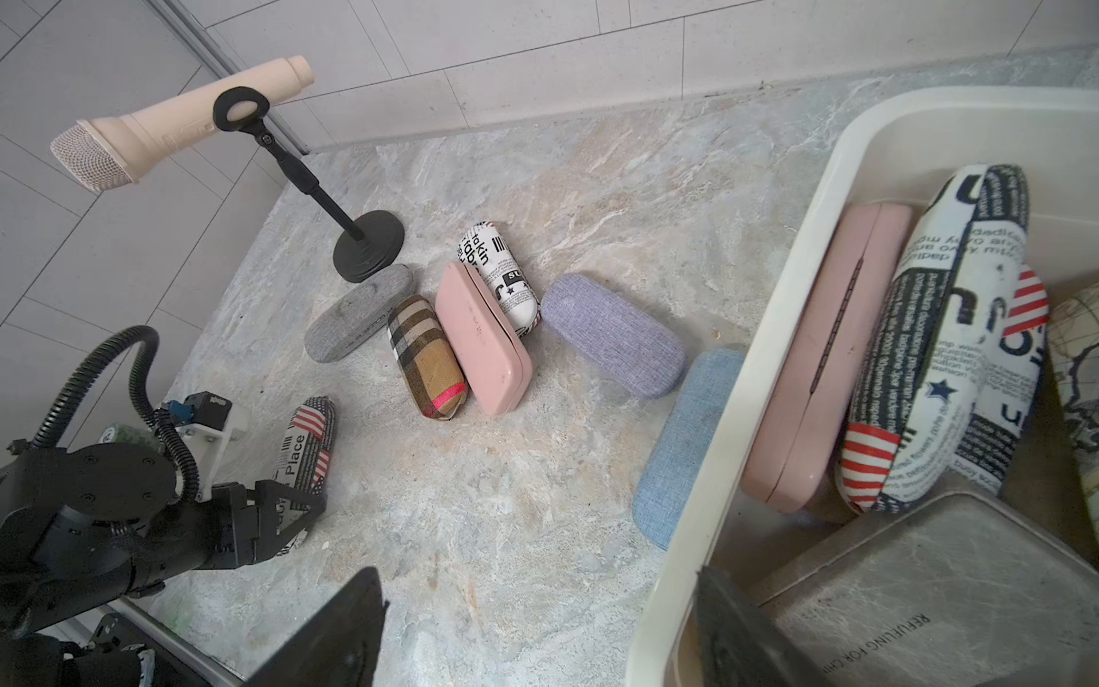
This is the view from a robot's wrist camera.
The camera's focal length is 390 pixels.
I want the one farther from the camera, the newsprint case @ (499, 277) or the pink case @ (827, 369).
The newsprint case.

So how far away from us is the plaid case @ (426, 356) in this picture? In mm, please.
Around 420mm.

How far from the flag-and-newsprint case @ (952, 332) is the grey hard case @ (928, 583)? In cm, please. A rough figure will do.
Around 10cm.

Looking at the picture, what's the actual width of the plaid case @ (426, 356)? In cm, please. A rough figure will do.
Around 6cm.

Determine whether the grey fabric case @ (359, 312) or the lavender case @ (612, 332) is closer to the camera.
The lavender case.

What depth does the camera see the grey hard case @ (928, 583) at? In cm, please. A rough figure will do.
Around 17cm.

